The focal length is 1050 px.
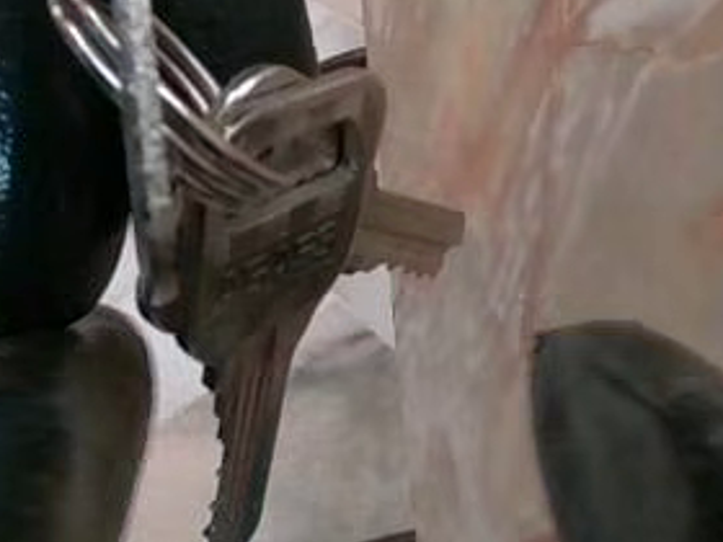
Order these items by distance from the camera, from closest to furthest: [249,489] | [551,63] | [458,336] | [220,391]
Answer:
[220,391]
[249,489]
[551,63]
[458,336]

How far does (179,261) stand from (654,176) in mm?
387

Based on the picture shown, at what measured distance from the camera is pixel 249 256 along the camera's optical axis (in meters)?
0.091

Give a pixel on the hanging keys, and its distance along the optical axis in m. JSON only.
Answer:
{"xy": [251, 272], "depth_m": 0.093}

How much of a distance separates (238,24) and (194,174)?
1.3cm

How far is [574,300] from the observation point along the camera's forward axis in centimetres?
49.8

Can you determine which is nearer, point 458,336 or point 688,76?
point 688,76

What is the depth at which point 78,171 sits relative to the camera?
0.274ft

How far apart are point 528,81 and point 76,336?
19.80 inches

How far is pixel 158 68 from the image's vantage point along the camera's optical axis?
8.0cm

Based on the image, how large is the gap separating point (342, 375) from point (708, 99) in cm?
56.1

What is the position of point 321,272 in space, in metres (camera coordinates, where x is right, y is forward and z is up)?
(-0.004, 0.101, 0.000)

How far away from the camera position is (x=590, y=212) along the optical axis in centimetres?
49.4

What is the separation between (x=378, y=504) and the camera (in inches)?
34.60

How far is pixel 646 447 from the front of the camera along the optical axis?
3.04 inches

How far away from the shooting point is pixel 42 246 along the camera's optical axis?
0.084 metres

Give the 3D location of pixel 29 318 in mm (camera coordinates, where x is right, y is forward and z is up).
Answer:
(-29, 89, -4)

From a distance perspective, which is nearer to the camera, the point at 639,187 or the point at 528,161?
the point at 639,187
